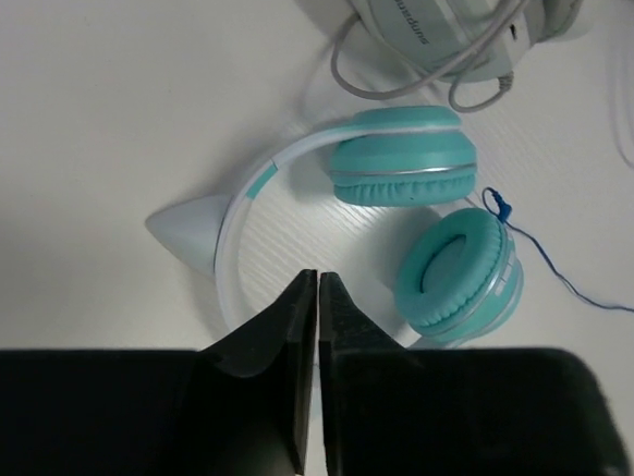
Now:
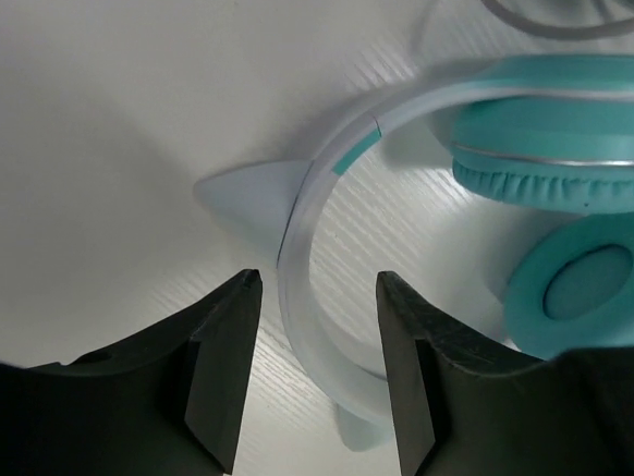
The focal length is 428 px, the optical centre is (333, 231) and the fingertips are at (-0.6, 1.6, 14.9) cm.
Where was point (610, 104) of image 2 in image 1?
[418, 134]
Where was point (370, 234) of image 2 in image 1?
[285, 248]
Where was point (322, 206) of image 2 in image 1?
[243, 225]
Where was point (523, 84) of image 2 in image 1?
[364, 128]
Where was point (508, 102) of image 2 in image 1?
[357, 140]
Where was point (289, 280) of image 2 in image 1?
[225, 286]
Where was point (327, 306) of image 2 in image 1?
[257, 307]
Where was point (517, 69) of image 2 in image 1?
[361, 119]
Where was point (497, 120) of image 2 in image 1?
[352, 152]
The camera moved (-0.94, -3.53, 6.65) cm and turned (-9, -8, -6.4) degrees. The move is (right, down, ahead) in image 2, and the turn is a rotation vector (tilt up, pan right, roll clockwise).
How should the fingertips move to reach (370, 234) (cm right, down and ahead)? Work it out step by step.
Match in image 1: (285, 248)
Lens distortion: small
Without the rotation = (285, 248) rotated by (9, 8, 6.4) degrees = (347, 179)
Shift in y = 179 - 234 = -55 px
Pixels from centre = 179 - 231 = -52 px
Depth = (focal length · move down - pixels from centre · move ahead) / shift = (428 · (-3.53) - (-52) · 6.65) / (-55) = (-1510.84 - (-345.8)) / (-55) = -1165.04 / (-55) = 21.2 cm
Right of the camera = (x - centre x) · depth / focal length = (370 - 333) · 21.2 / 428 = 1.8 cm
Down from the camera = (y - centre y) · depth / focal length = (234 - 231) · 21.2 / 428 = 0.1 cm
Offset = (right, down, depth) - fingertips = (1.8, 0.1, 21.2) - (-0.6, 1.6, 14.9) = (2.4, -1.5, 6.3) cm
Would the fingertips close on that exact spot? no
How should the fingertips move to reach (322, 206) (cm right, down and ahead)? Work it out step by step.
Match in image 1: (243, 225)
Lens distortion: small
Without the rotation = (243, 225) rotated by (9, 8, 6.4) degrees = (308, 151)
Shift in y = 151 - 206 = -55 px
Pixels from centre = 151 - 231 = -80 px
Depth = (focal length · move down - pixels from centre · move ahead) / shift = (428 · (-3.53) - (-80) · 6.65) / (-55) = (-1510.84 - (-532)) / (-55) = -978.84 / (-55) = 17.8 cm
Right of the camera = (x - centre x) · depth / focal length = (322 - 333) · 17.8 / 428 = -0.5 cm
Down from the camera = (y - centre y) · depth / focal length = (206 - 231) · 17.8 / 428 = -1.0 cm
Offset = (right, down, depth) - fingertips = (-0.5, -1.0, 17.8) - (-0.6, 1.6, 14.9) = (0.1, -2.6, 2.9) cm
Would the fingertips close on that exact spot? no
